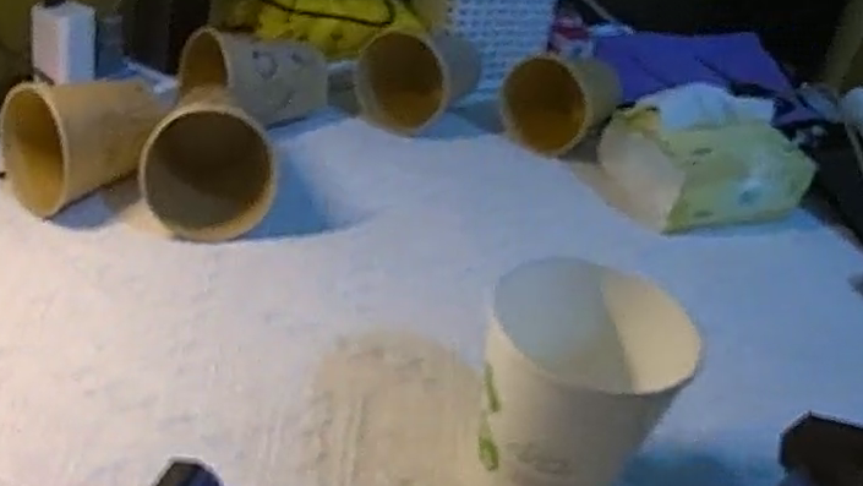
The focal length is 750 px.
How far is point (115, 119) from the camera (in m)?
0.36
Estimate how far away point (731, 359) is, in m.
0.38
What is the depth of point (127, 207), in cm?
38.2
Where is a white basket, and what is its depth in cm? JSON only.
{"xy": [501, 4], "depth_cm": 56.4}
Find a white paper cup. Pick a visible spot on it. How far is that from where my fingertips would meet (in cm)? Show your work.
Where the fingertips would meet: pixel (493, 468), depth ≈ 13.1 cm
White paper cup: pixel (590, 351), depth ≈ 27.8 cm
Forward = object depth - fingertip depth = 27.8 - 13.1 = 14.7 cm
Right of the fingertips ≈ 3.6 cm
Down from the fingertips ≈ -0.5 cm
Distance = sqrt(forward^2 + right^2 + down^2) = sqrt(14.7^2 + 3.6^2 + (-0.5)^2) = 15.1 cm
